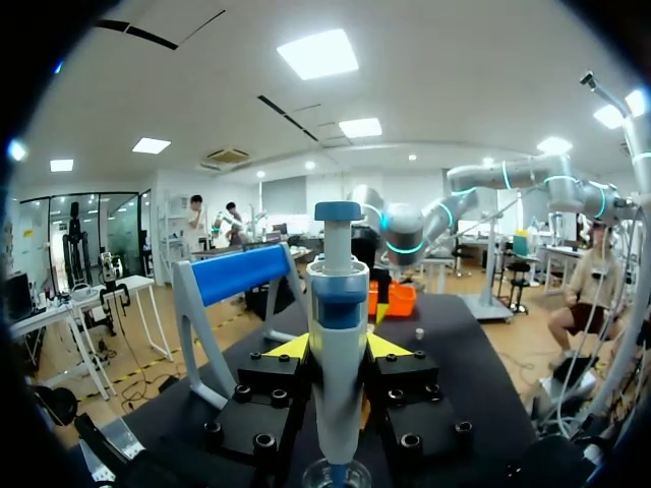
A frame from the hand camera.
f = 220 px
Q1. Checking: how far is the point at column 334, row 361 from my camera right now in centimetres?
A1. 8cm

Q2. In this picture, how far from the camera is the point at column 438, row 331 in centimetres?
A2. 56cm

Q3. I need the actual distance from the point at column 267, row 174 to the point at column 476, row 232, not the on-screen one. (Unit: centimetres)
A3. 571cm

